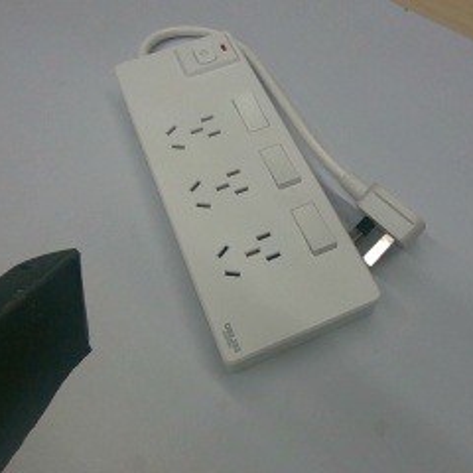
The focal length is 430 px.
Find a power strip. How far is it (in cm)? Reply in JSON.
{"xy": [278, 272], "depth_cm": 22.2}
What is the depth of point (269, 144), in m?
0.257
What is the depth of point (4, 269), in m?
0.254
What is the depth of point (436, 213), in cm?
26.3
